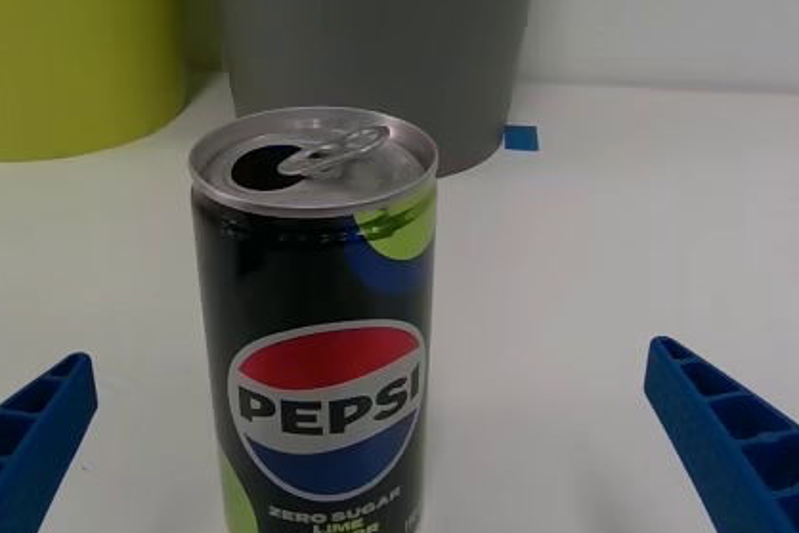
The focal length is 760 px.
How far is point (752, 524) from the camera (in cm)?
10.0
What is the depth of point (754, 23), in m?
0.504
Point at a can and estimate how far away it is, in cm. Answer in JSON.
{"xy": [316, 260], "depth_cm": 13.9}
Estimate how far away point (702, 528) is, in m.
0.193
